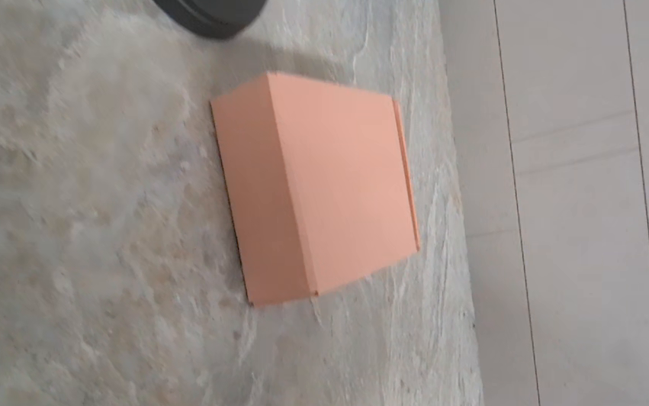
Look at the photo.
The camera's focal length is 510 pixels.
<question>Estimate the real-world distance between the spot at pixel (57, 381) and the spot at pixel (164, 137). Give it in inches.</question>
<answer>approximately 4.5 inches</answer>
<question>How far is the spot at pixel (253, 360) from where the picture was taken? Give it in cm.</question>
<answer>approximately 26.5 centimeters</answer>
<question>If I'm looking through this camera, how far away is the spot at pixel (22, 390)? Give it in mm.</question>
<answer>approximately 159 millimeters</answer>
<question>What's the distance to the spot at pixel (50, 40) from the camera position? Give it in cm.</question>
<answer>approximately 19.8 centimeters</answer>
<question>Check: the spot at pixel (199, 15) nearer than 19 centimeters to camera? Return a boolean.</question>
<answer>false</answer>
